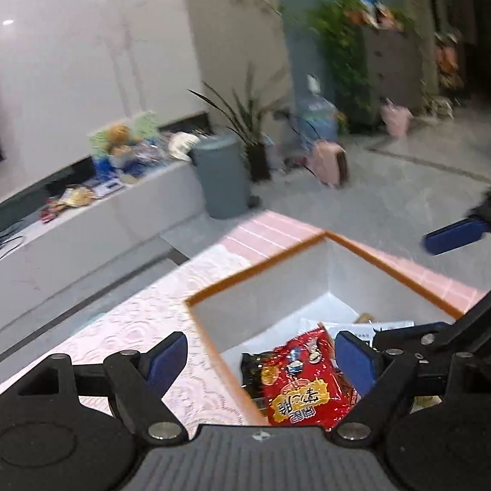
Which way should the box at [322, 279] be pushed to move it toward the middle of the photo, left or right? left
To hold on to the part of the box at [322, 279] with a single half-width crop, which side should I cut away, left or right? left
